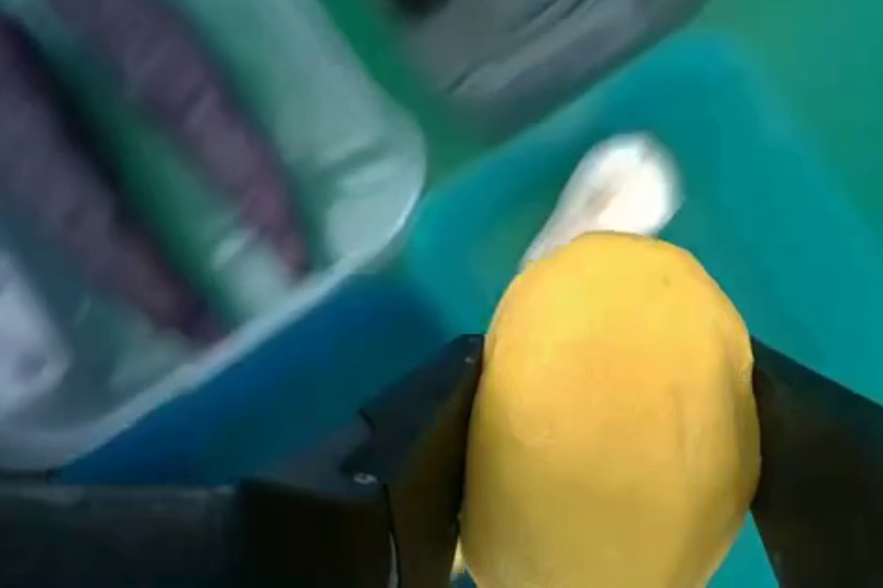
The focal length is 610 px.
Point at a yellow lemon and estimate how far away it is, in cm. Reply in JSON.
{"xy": [613, 460], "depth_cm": 7.7}
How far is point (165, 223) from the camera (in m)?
0.244
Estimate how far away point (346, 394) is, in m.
0.246
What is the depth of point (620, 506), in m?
0.075
